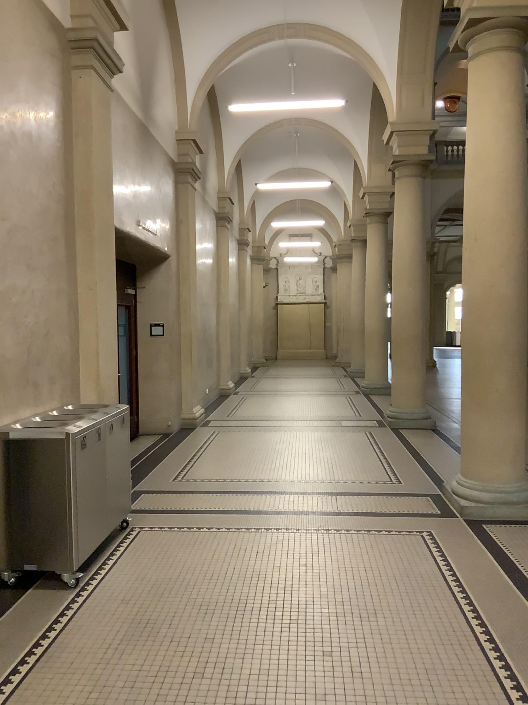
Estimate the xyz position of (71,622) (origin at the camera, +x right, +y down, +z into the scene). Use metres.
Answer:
(-1.06, 1.54, 3.25)

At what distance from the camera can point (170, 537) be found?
4.49 m

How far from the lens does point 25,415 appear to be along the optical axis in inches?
167

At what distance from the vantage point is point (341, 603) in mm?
3422

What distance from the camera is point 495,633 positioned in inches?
121

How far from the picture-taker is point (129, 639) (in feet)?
10.1

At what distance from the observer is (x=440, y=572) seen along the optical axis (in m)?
3.79

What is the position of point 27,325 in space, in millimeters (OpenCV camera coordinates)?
(-1725, -145, 4289)

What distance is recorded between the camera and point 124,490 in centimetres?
451

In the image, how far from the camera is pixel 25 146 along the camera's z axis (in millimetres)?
4172

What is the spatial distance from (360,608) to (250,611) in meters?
0.63

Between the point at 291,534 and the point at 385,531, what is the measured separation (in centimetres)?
72

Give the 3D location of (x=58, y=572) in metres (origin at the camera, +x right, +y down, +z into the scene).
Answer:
(-1.32, 1.47, 3.77)

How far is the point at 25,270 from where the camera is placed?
424cm

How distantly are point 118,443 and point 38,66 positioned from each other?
2.89 metres

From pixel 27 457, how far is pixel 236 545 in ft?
5.32
